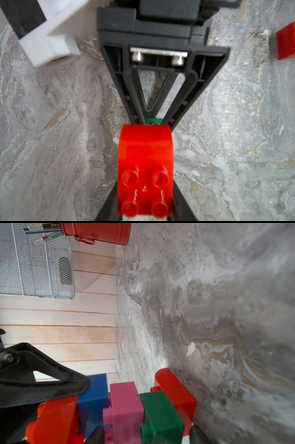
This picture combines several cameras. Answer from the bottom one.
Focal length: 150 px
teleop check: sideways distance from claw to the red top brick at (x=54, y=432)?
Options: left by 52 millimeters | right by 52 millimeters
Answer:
left by 52 millimeters
